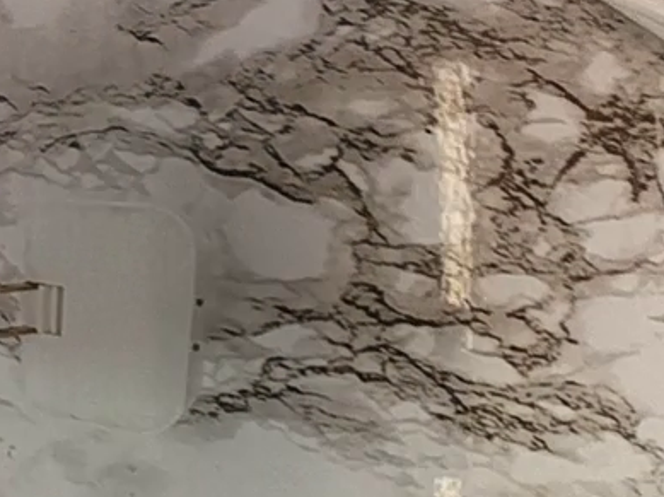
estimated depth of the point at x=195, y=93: 0.164 m
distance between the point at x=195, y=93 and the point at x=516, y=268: 0.106 m
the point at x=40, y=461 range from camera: 0.167 m
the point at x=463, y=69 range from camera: 0.160 m
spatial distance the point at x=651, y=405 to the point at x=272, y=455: 0.118 m
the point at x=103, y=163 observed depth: 0.166 m
